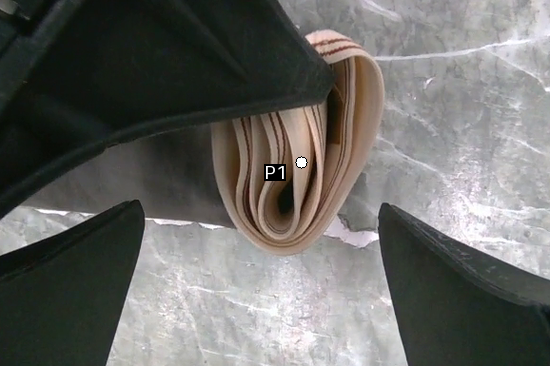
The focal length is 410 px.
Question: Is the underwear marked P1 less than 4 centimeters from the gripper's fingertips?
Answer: yes

